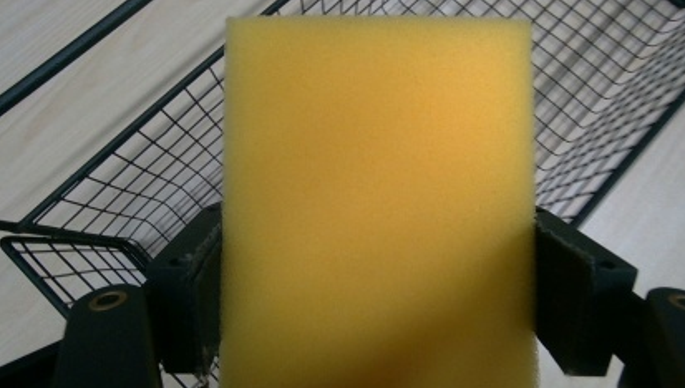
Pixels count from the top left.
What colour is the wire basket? The wire basket is black.
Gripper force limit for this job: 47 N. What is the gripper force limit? The gripper force limit is 47 N.
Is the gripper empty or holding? Holding
Give the depth of the surface at (x=602, y=12) relative to the camera. [m] Reply in plain English. About 0.240 m.
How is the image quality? Slightly soft and grainy
